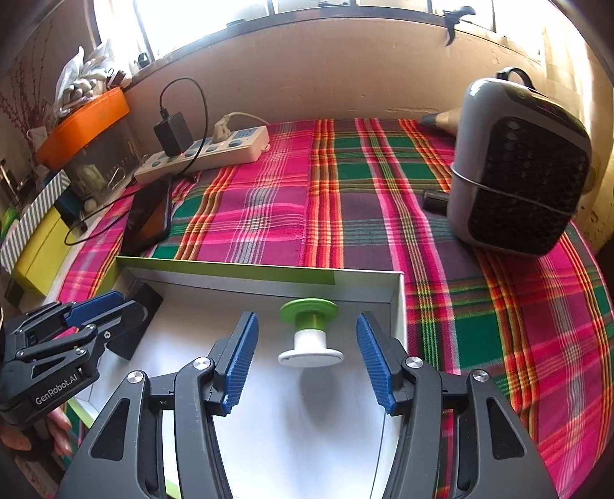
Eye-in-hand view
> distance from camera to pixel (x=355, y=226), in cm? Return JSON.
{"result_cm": 19.5}
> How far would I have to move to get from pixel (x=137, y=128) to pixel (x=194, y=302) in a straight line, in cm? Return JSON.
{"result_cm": 51.8}
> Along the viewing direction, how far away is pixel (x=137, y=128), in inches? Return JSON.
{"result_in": 15.5}
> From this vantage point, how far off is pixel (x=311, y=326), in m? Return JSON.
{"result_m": 0.119}
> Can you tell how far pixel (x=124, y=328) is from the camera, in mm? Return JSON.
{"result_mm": 122}
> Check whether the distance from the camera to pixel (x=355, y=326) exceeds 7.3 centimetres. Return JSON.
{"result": true}
